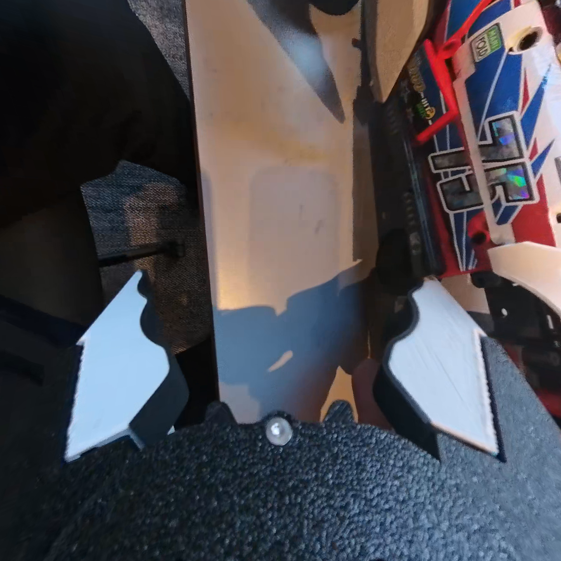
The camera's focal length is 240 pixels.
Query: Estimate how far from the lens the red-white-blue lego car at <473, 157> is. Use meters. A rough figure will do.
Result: Somewhere near 0.09 m.
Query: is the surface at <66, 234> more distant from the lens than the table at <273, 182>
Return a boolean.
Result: true
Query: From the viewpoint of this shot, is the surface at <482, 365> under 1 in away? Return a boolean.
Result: false
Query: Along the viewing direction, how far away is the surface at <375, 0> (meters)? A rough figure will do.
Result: About 0.08 m from the camera.
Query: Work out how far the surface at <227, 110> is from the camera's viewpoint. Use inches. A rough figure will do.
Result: Maybe 4 in.
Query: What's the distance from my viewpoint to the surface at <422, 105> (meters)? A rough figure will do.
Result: Its depth is about 0.10 m.
